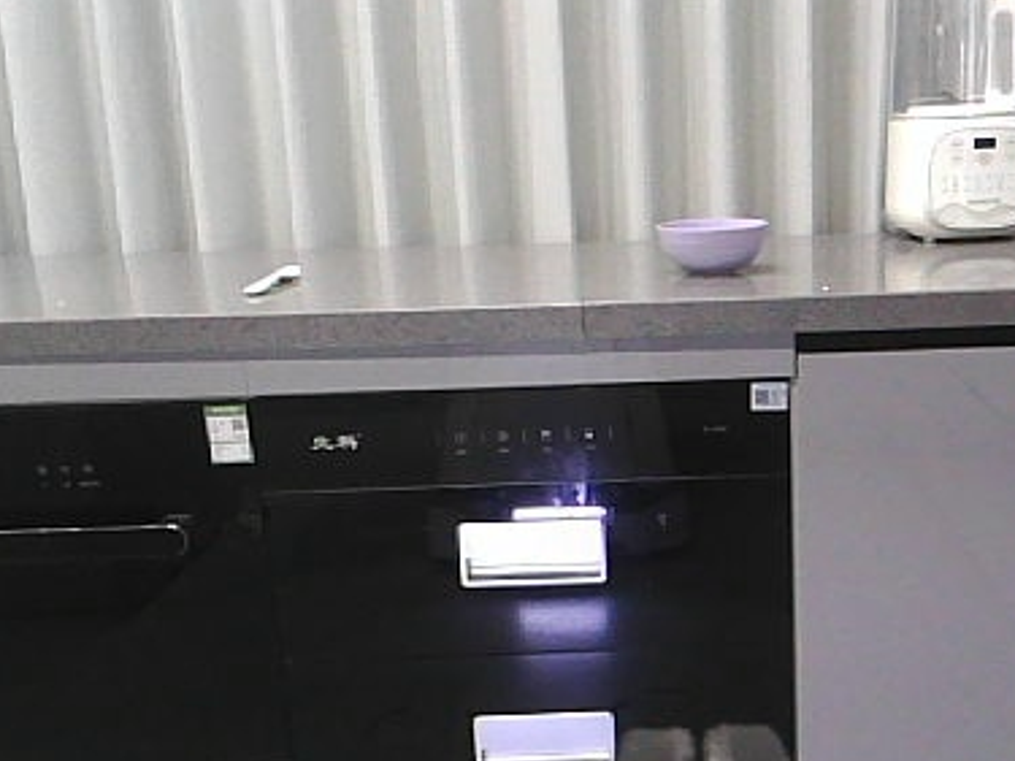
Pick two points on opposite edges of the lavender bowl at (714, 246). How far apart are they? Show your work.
Actual size ≈ 11.7 cm
Edges: (661, 246), (761, 246)
Apparent size = 761 - 661 = 100 px
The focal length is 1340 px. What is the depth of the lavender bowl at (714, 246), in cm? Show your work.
Distance = focal length × actual size / apparent size = 1340 × 11.7 / 100 = 156.8 cm
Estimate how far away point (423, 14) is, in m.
1.973
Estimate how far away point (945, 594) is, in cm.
153.3
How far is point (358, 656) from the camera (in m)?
1.548
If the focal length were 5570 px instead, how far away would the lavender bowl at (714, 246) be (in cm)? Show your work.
Distance = focal length × actual size / apparent size = 5570 × 11.7 / 100 = 651.7 cm
